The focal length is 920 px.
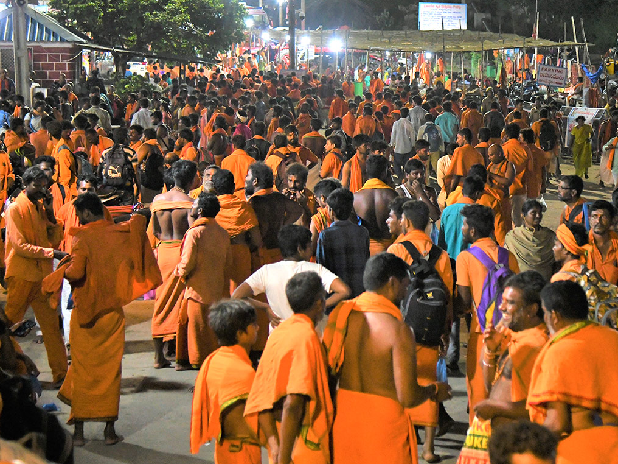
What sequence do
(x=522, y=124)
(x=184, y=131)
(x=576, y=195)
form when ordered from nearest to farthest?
(x=576, y=195) < (x=184, y=131) < (x=522, y=124)

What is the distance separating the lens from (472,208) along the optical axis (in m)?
5.78

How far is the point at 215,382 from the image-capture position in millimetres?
4084

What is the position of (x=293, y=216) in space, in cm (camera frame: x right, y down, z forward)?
(-13, -13, 751)

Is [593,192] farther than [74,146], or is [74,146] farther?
[593,192]

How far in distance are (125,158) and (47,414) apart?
20.7ft

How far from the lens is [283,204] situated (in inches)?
295

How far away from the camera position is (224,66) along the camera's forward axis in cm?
4078

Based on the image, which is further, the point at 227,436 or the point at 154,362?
the point at 154,362

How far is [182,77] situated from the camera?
3099 centimetres

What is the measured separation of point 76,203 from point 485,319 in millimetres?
2655

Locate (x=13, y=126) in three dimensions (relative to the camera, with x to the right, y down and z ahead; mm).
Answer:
(-3820, -1363, 11752)

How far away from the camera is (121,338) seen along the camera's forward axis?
19.6 feet

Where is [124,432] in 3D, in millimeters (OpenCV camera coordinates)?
(-1248, 1356, 6190)

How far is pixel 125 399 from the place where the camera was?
22.3 ft

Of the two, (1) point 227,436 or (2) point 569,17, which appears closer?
(1) point 227,436

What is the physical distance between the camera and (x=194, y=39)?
28.8 meters

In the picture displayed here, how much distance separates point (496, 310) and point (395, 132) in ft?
34.3

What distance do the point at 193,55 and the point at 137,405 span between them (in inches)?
940

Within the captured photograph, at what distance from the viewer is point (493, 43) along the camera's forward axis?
102ft

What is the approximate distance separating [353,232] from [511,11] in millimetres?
53147

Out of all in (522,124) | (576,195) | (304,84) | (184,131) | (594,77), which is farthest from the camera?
(594,77)

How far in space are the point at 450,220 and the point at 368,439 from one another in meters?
3.76
